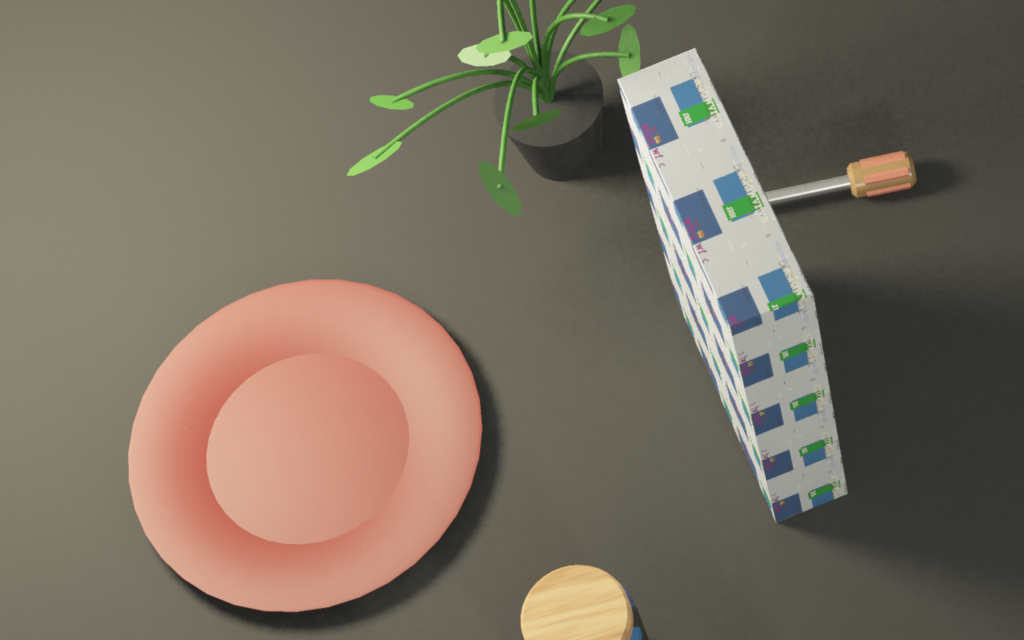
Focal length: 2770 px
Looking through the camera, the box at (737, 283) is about 5.4 ft away.
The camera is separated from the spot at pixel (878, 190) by 6.5 ft.
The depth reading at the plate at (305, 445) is 6.5 ft.
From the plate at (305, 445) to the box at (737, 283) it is 1.5 ft.
